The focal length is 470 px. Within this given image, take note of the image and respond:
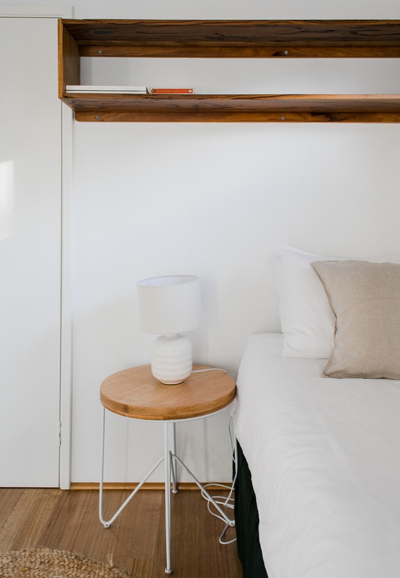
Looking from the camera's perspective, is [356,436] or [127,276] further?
[127,276]

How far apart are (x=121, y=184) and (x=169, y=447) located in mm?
1268

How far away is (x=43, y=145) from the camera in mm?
2145

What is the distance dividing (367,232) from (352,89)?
2.15ft

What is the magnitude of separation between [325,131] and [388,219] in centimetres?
50

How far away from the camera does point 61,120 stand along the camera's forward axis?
213 centimetres

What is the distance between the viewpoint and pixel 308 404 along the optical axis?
4.28 feet

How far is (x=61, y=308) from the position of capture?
86.3 inches

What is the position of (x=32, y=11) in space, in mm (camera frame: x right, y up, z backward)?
(-747, 1242, -2085)

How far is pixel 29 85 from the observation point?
6.96ft

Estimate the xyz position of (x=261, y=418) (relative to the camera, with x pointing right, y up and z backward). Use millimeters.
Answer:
(181, -381, -1372)

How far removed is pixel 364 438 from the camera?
1.06 meters

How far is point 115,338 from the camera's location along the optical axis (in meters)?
2.22

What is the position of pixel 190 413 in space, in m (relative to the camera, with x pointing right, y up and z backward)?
(-0.03, -0.45, -1.68)

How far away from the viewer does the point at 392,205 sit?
7.10ft

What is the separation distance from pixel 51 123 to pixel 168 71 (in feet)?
1.92

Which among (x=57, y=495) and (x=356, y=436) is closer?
(x=356, y=436)

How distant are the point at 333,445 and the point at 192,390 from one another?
882 mm

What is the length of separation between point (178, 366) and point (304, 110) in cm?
127

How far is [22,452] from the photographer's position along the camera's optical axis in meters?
2.23
